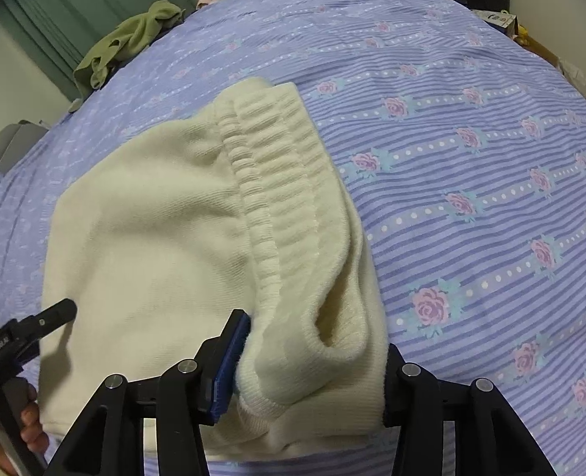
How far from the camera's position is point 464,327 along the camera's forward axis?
97 millimetres

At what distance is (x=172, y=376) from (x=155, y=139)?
0.13 metres

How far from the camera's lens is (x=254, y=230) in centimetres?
11.0

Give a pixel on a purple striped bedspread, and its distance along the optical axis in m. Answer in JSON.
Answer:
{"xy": [487, 167], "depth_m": 0.126}

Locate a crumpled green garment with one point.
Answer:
(127,44)

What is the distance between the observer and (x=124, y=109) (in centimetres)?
33.7

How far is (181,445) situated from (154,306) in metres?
0.10

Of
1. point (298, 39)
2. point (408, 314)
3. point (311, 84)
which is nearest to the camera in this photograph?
point (408, 314)

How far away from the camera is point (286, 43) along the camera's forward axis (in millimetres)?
266

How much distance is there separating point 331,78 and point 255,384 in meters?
0.23

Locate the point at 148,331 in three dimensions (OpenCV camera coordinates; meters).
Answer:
(-0.080, 0.050, 0.121)

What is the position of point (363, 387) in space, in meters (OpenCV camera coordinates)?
(0.021, 0.045, 0.068)

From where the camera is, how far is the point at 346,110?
0.17 metres

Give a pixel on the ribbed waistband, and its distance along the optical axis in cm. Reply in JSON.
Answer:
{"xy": [280, 176], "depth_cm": 11.5}

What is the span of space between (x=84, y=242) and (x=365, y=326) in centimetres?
18.8

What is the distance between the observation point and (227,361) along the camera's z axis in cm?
7.7

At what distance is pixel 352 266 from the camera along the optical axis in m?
0.09

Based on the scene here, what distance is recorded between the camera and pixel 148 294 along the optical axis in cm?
12.4

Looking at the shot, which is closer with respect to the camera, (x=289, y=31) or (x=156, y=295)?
(x=156, y=295)

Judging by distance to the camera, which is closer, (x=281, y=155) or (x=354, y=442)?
(x=354, y=442)

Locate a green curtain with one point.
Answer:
[64,11]
